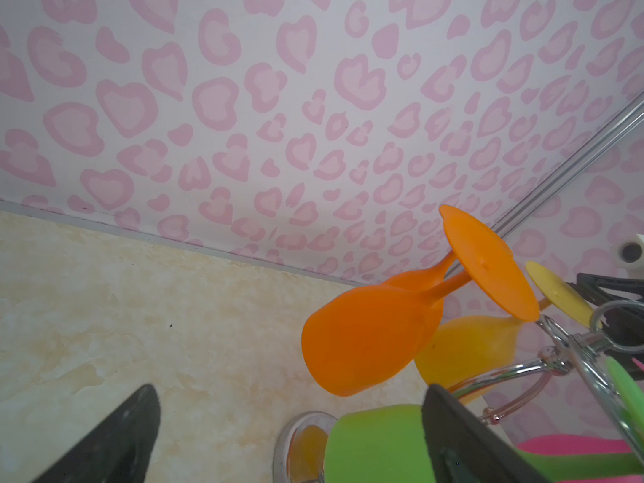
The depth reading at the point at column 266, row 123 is 44.7 centimeters.
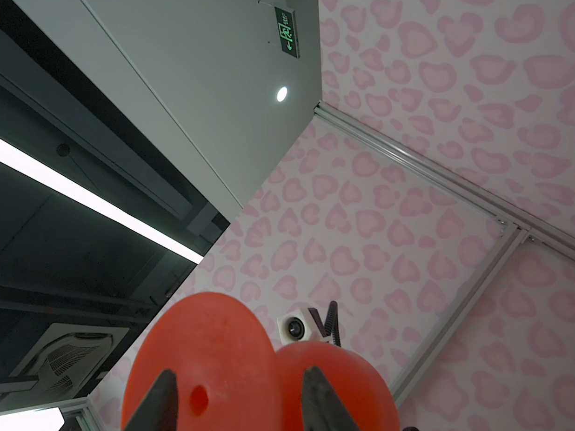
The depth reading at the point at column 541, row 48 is 49.9 centimeters.
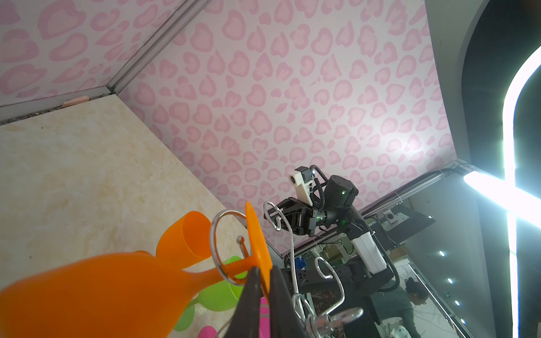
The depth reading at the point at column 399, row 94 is 71.2 centimeters.
